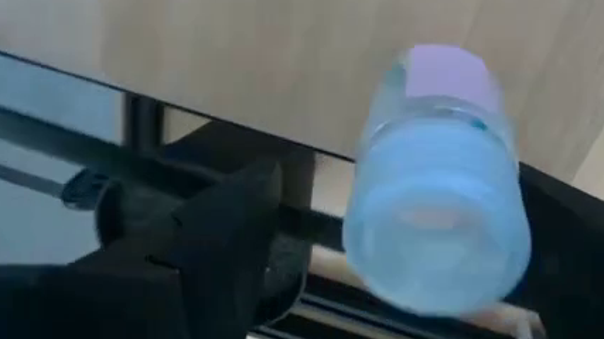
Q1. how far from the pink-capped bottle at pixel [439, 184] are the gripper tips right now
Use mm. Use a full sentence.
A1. The Euclidean distance from the gripper fingertips to the pink-capped bottle at pixel [439, 184] is 44mm.

